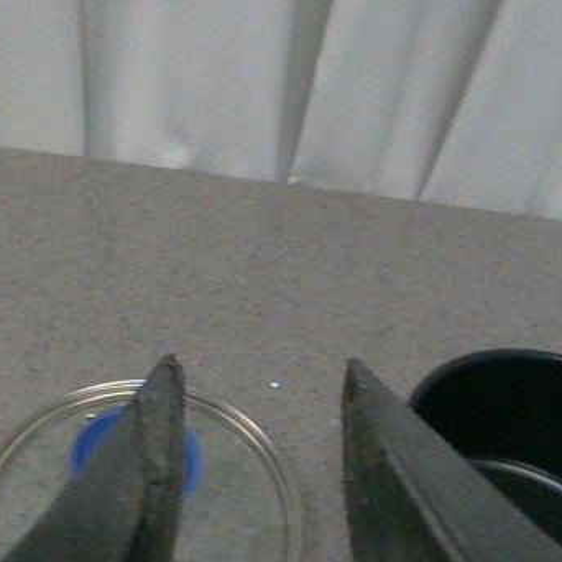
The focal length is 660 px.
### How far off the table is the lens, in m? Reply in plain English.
The camera is 0.314m above the table.

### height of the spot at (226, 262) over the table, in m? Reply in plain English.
Relative to the table, the height of the spot at (226, 262) is 0.000m.

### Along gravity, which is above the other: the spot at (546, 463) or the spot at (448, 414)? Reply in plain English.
Of the spot at (546, 463) and the spot at (448, 414), the spot at (448, 414) is higher.

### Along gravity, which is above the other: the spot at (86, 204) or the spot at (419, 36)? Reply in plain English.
Of the spot at (86, 204) and the spot at (419, 36), the spot at (419, 36) is higher.

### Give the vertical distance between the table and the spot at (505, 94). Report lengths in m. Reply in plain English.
Measured up from the table, the spot at (505, 94) is at 0.118m.

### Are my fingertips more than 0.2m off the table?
Yes

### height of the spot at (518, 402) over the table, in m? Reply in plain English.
The spot at (518, 402) is 0.058m above the table.

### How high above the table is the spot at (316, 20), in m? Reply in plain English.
The spot at (316, 20) is 0.154m above the table.

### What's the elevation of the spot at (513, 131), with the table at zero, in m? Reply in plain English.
Measured up from the table, the spot at (513, 131) is at 0.085m.

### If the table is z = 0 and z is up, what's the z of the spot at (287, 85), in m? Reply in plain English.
Measured up from the table, the spot at (287, 85) is at 0.098m.

